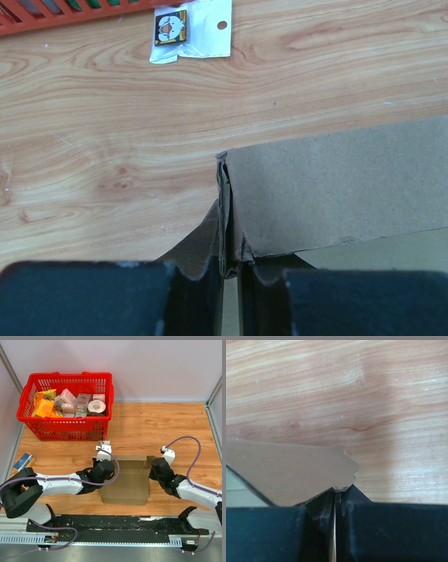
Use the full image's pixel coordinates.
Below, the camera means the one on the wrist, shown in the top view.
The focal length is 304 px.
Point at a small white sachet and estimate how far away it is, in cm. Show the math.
Position in the image: (191, 28)
Edges: (153, 31), (231, 31)
Span in pixels = 231 − 153 = 78 px
Actual span ≈ 6.1 cm
Depth = focal length × actual span ÷ span in pixels = 304 × 6.1 ÷ 78 = 23.8 cm
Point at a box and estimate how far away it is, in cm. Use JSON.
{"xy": [380, 182], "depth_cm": 7.7}
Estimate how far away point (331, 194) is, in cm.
7.7
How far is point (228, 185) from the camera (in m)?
0.080
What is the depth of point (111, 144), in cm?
22.6
